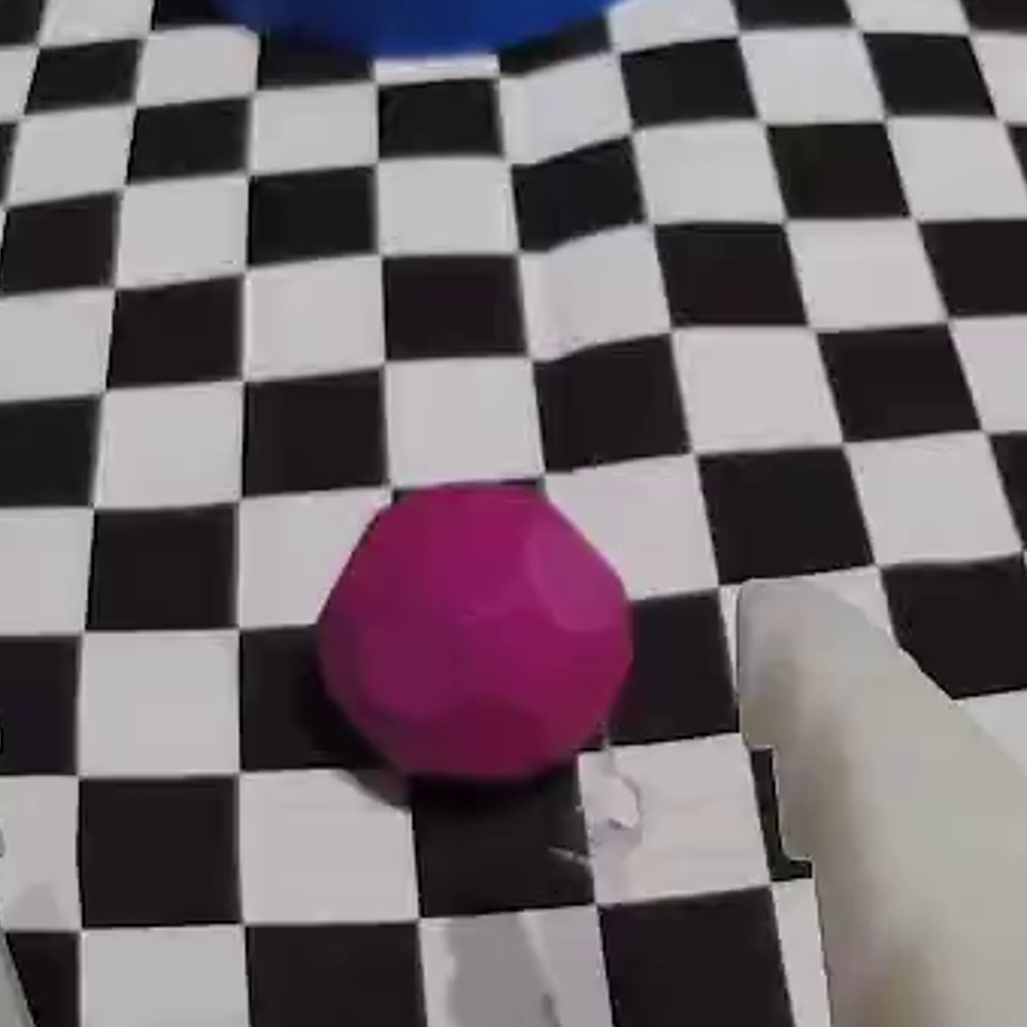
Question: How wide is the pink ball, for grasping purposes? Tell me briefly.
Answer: Close to 3.2 cm.

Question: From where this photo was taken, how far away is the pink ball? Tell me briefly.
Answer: Maybe 16.6 cm.

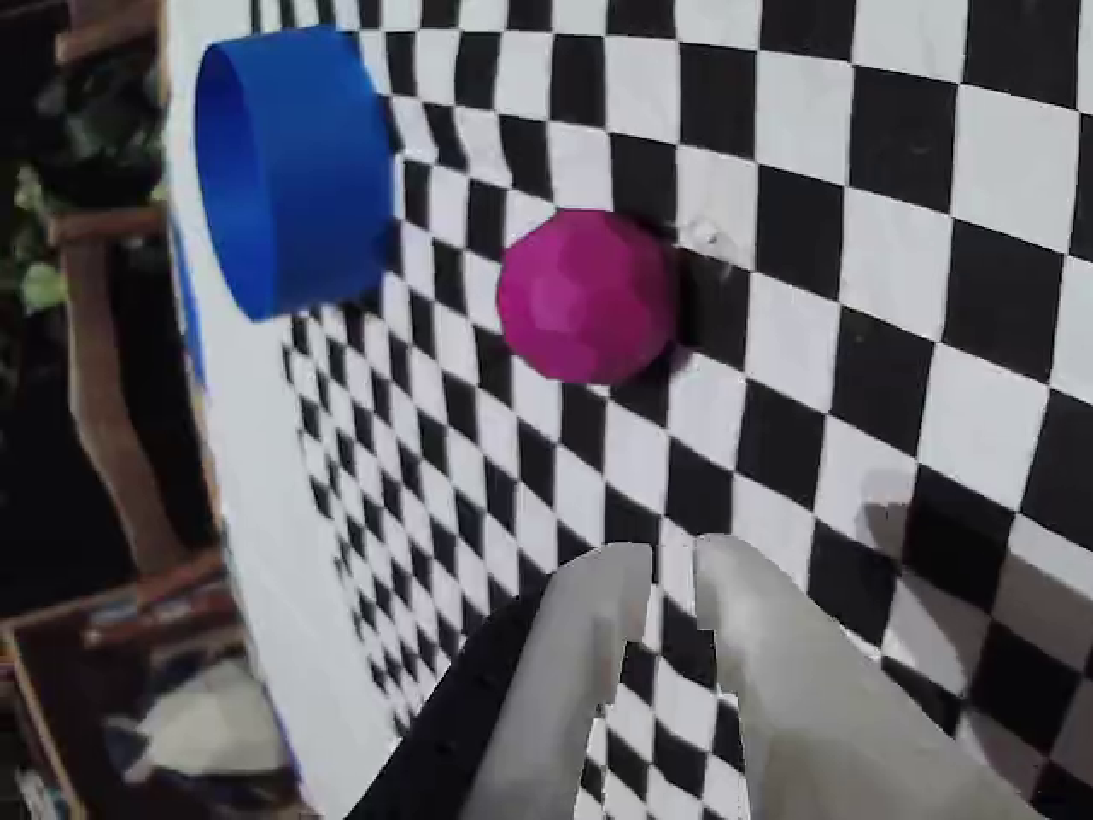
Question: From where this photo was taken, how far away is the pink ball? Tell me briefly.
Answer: Maybe 16.2 cm.

